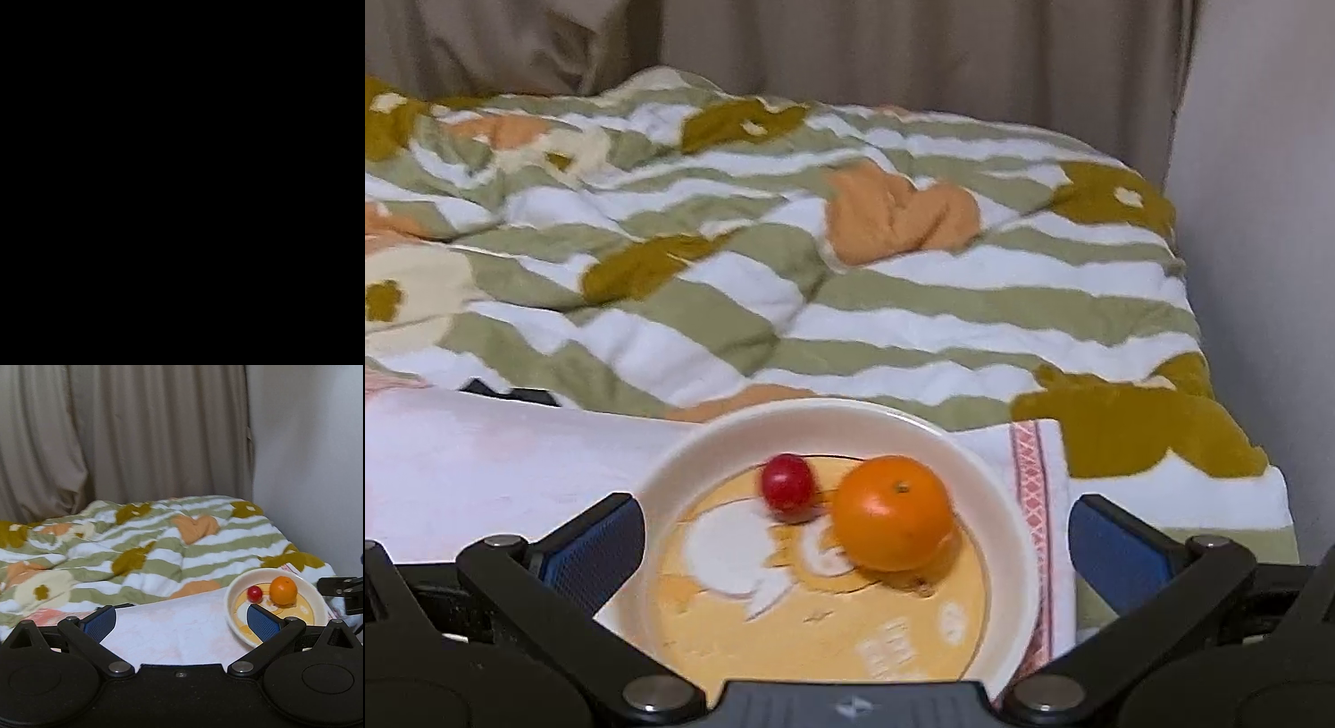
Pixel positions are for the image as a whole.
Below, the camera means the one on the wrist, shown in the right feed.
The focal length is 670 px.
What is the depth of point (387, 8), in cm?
116.1
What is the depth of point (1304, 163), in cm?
70.1
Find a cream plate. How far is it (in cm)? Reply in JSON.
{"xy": [700, 459], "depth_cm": 34.3}
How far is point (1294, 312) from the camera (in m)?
0.74
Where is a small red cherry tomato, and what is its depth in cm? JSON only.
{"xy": [786, 482], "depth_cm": 33.0}
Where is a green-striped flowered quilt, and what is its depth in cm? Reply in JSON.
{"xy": [709, 257], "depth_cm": 76.9}
